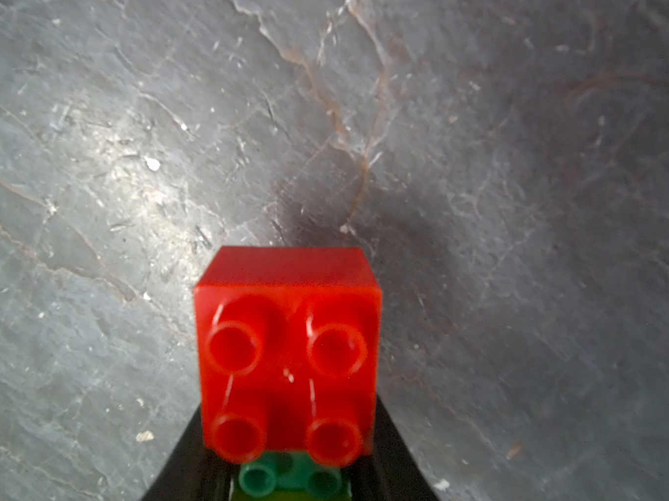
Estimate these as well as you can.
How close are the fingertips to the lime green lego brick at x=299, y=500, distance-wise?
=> 1.1 inches
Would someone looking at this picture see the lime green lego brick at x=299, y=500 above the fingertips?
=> no
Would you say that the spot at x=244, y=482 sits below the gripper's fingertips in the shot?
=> yes
